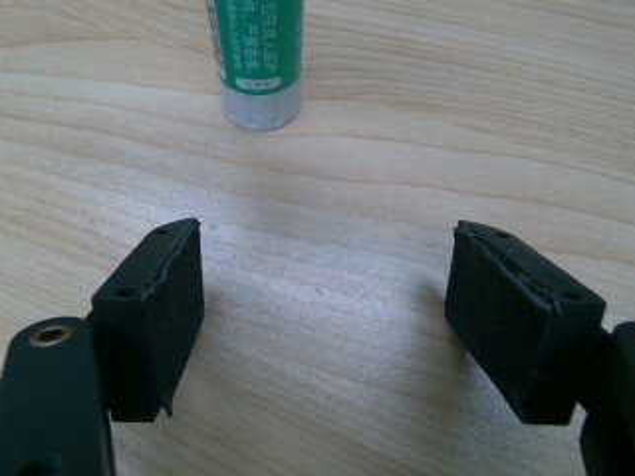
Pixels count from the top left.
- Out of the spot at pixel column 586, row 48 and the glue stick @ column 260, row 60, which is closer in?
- That would be the glue stick @ column 260, row 60.
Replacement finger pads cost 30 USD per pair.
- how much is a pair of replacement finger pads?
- A pair costs 30 USD.
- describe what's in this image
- Two black gripper fingers are open over a light wood-grain surface, with a green and white tube standing near the top edge.
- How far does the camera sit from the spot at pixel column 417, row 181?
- About 12.7 cm.
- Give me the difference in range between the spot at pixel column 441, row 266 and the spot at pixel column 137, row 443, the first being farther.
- 2.5 cm more distance.
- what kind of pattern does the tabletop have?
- It has a light wood-grain pattern.
